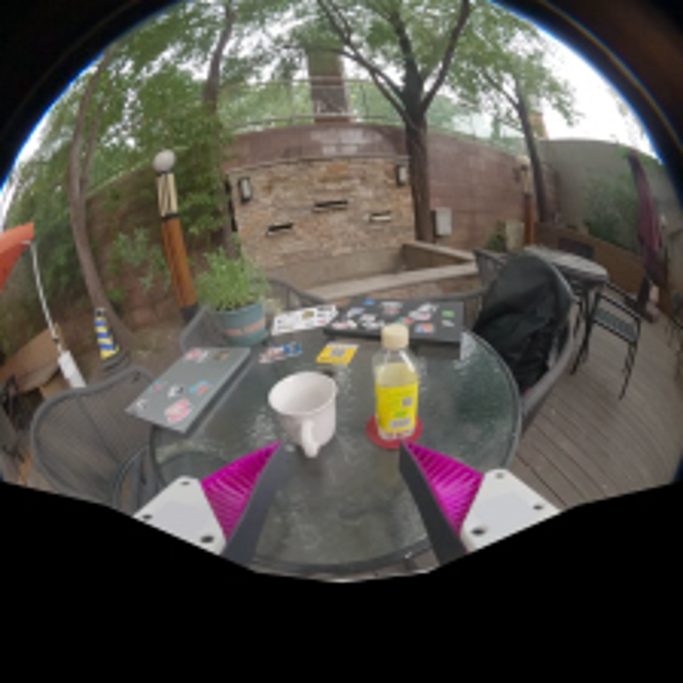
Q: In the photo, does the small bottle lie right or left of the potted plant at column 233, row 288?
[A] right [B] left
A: [A]
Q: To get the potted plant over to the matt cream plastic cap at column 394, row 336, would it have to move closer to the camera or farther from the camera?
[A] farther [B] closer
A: [B]
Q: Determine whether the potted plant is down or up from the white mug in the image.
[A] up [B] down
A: [A]
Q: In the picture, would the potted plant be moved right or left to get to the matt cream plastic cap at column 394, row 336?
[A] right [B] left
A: [A]
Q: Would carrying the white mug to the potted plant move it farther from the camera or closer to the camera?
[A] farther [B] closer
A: [A]
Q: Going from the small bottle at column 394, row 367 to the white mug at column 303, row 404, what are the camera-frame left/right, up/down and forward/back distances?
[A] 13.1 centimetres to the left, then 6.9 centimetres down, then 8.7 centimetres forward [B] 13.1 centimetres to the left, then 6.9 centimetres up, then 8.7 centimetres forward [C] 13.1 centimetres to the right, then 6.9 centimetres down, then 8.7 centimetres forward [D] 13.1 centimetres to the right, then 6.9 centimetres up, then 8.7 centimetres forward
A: [A]
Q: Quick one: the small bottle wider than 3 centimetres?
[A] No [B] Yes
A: [B]
